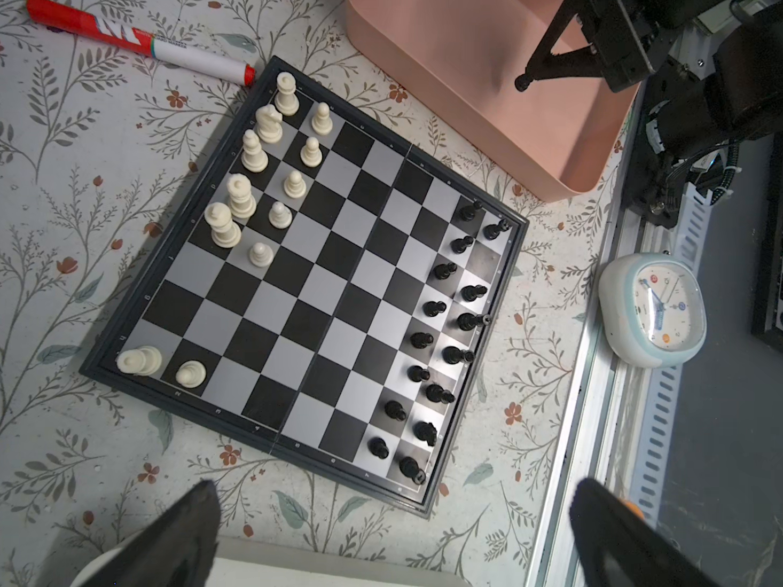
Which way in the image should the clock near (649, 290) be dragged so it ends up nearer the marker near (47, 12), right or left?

left

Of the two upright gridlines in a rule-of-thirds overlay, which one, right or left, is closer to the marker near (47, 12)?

left

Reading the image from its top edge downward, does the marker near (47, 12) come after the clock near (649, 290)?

no

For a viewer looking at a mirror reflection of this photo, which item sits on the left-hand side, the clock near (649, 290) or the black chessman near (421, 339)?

the clock

